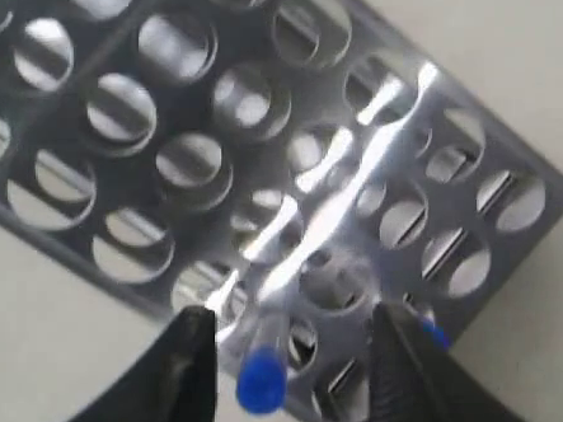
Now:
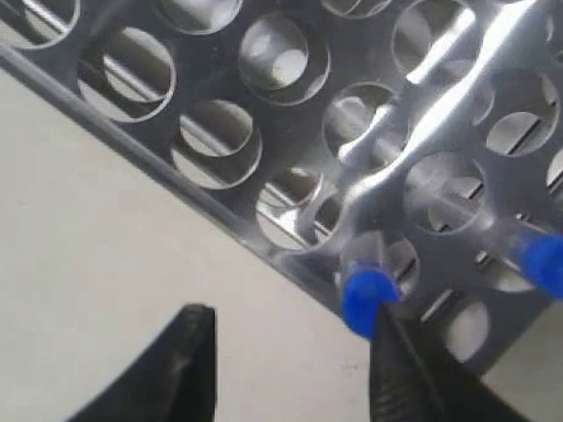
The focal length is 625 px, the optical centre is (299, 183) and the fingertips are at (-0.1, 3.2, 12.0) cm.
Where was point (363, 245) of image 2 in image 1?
[267, 325]
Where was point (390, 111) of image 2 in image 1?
[286, 214]
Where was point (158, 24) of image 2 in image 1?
[79, 148]
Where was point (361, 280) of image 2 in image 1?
[258, 362]
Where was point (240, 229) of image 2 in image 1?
[158, 316]
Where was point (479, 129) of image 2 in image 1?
[364, 227]
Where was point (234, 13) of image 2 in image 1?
[148, 136]
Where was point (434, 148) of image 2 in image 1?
[326, 243]
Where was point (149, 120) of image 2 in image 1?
[72, 227]
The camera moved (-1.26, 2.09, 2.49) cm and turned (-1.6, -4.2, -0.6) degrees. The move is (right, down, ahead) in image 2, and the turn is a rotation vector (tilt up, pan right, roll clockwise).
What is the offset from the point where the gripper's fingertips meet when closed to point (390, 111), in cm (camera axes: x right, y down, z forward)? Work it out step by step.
Same point in image 1: (286, 214)
Lens distortion: small
With the camera's turn undone = (286, 214) rotated by (1.6, 4.2, 0.6) degrees = (332, 197)
Shift in y = 197 - 111 = 86 px
Pixels from centre = 197 - 183 = 14 px
Depth = (focal length * move down - pixels from centre * move ahead) / shift = (625 * 2.09 - 14 * 2.49) / 86 = (1306.25 - 34.86) / 86 = 1271.39 / 86 = 14.8 cm
Right of the camera = (x - centre x) * depth / focal length = (390 - 299) * 14.8 / 625 = 2.2 cm
Down from the camera = (y - centre y) * depth / focal length = (111 - 183) * 14.8 / 625 = -1.7 cm
Offset = (right, down, depth) - fingertips = (2.2, -1.7, 14.8) - (-0.1, 3.2, 12.0) = (2.3, -4.9, 2.8) cm
Between the fingers? no
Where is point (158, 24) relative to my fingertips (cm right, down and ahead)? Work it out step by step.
Same point in image 1: (79, 148)
Lens distortion: small
With the camera's turn undone = (79, 148) rotated by (1.6, 4.2, 0.6) degrees = (129, 129)
Shift in y = 129 - 24 = 105 px
Pixels from centre = 129 - 183 = -54 px
Depth = (focal length * move down - pixels from centre * move ahead) / shift = (625 * 2.09 - (-54) * 2.49) / 105 = (1306.25 - (-134.46)) / 105 = 1440.71 / 105 = 13.7 cm
Right of the camera = (x - centre x) * depth / focal length = (158 - 299) * 13.7 / 625 = -3.1 cm
Down from the camera = (y - centre y) * depth / focal length = (24 - 183) * 13.7 / 625 = -3.5 cm
Offset = (right, down, depth) - fingertips = (-3.1, -3.5, 13.7) - (-0.1, 3.2, 12.0) = (-3.0, -6.7, 1.7) cm
Between the fingers? no
